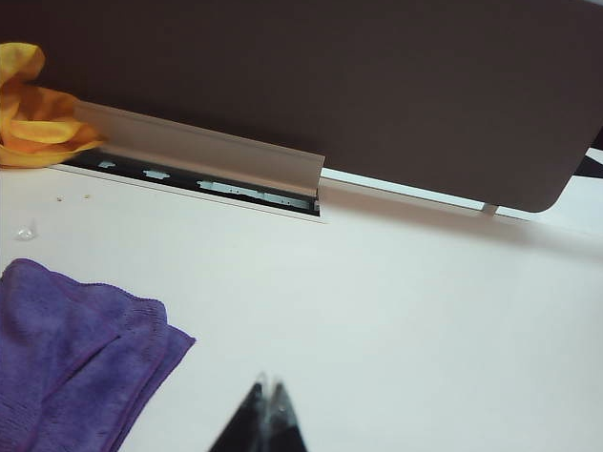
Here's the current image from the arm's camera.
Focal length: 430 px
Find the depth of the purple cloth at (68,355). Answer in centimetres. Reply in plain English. The range from the camera to the purple cloth at (68,355) is 31.4 cm.
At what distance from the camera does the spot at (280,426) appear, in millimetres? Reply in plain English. The z-distance from the camera to the spot at (280,426) is 327 mm.
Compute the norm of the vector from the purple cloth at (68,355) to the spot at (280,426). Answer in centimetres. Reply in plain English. The actual distance between the purple cloth at (68,355) and the spot at (280,426) is close to 16.3 cm.
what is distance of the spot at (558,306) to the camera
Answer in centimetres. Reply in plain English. Relative to the camera, the spot at (558,306) sits at a depth of 56.2 cm.
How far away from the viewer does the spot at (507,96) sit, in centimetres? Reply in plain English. Measured from the camera, the spot at (507,96) is 64.5 cm away.
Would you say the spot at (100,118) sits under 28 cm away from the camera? no
